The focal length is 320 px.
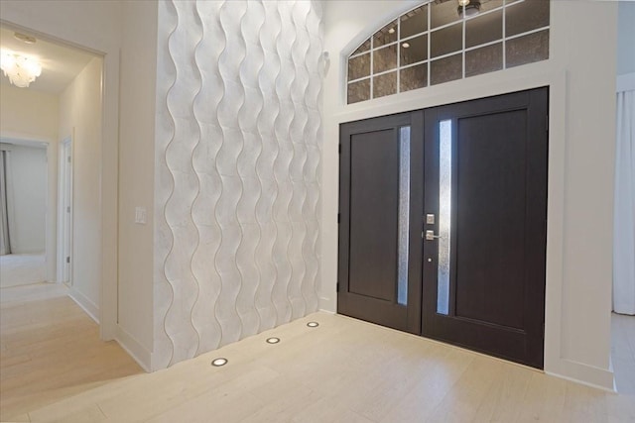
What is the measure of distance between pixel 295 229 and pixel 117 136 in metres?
1.90

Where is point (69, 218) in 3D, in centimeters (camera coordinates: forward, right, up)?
(467, -360, -10)

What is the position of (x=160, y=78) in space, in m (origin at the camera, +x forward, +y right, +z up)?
(2.41, -1.18, 1.00)

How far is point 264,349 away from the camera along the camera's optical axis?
9.14 feet

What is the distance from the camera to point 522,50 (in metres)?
2.61

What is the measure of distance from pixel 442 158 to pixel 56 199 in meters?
5.60

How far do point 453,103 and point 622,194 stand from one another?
265 cm

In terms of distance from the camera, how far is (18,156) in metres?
7.91

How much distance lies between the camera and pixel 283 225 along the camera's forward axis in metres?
3.36

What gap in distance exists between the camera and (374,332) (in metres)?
3.20

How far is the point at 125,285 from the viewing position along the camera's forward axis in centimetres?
284

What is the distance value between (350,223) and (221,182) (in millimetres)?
1519

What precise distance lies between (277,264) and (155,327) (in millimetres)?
1250

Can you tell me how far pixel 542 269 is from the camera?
248 centimetres

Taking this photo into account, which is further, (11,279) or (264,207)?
(11,279)

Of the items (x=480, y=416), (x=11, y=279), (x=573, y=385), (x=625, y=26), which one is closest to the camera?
(x=480, y=416)

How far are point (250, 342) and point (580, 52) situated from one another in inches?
137

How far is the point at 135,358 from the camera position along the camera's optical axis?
2.59 meters

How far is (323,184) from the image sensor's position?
12.4ft

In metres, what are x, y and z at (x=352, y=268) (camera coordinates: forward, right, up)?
(3.62, 0.40, -0.65)

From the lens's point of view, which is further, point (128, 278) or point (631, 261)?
point (631, 261)

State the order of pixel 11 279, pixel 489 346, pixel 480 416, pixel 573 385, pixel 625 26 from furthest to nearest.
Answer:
pixel 11 279 → pixel 625 26 → pixel 489 346 → pixel 573 385 → pixel 480 416

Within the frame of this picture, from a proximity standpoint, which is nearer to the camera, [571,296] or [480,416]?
[480,416]
